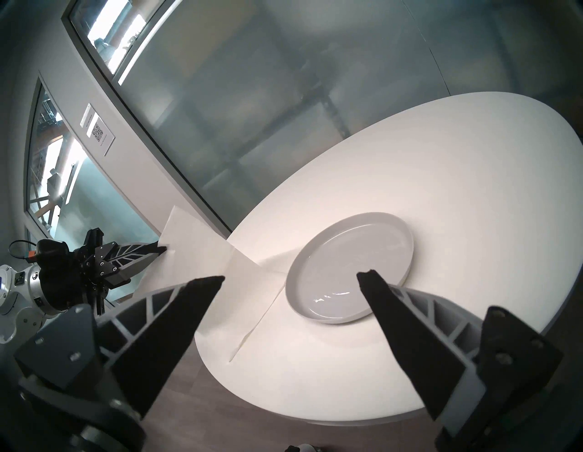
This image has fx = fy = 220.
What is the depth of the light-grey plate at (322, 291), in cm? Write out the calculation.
Actual span ≈ 18.0 cm
Edge pixels: (299, 314), (401, 219)
Apparent span = sqrt((401 - 299)^2 + (314 - 219)^2) = 139 px
Distance from the camera = focal length * actual span / apparent span = 220 * 18.0 / 139 = 28.5 cm
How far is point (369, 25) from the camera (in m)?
0.694
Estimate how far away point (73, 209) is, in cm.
197.8
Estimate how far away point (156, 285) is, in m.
0.288
